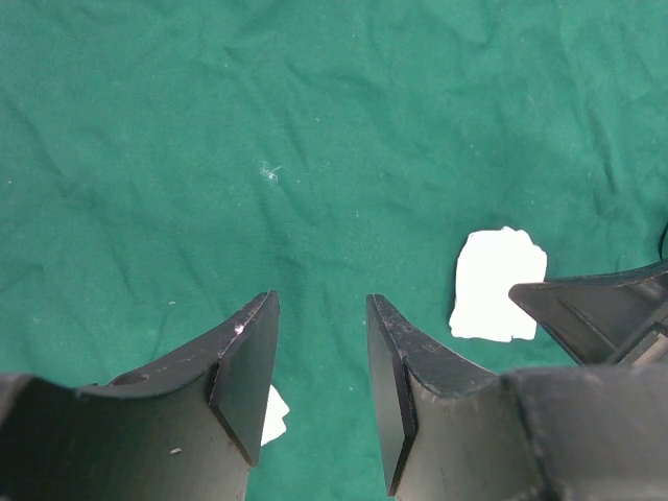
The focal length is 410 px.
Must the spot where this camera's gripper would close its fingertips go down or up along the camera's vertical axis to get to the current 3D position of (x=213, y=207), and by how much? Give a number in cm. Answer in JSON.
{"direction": "up", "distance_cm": 4.6}

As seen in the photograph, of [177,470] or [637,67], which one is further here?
[637,67]

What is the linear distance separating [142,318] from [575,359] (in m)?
0.278

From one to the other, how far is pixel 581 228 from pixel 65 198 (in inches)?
15.23

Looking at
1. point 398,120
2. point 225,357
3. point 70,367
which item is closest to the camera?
point 225,357

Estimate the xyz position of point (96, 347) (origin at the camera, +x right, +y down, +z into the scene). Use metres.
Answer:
(-0.144, 0.054, 0.242)

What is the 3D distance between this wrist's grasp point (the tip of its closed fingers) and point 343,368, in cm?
16.5

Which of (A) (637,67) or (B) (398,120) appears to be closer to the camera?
(B) (398,120)

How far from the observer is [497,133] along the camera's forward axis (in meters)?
0.308

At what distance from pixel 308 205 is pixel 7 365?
19.7 cm

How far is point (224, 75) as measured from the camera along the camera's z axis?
238 millimetres

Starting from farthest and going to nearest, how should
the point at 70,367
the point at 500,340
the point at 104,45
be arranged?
the point at 500,340
the point at 70,367
the point at 104,45

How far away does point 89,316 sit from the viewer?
23.7 cm

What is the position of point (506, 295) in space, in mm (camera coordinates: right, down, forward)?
(133, 31, 318)

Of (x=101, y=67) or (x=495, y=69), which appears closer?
(x=101, y=67)

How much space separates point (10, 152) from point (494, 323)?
0.330 m

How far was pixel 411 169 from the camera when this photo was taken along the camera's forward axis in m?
0.290

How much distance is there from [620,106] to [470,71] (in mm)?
155

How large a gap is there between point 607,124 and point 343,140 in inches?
9.45

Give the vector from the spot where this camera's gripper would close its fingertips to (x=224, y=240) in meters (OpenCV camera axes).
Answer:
(-0.064, -0.026, 0.106)

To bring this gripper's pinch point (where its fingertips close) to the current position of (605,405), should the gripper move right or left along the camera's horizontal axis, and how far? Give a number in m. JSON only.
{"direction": "right", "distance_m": 0.027}

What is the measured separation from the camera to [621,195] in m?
0.362

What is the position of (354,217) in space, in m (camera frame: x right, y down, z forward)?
(0.012, -0.027, 0.282)

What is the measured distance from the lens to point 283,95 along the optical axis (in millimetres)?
251

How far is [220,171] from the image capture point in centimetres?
24.7

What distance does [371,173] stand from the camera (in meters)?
0.280

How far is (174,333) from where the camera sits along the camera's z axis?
255 mm
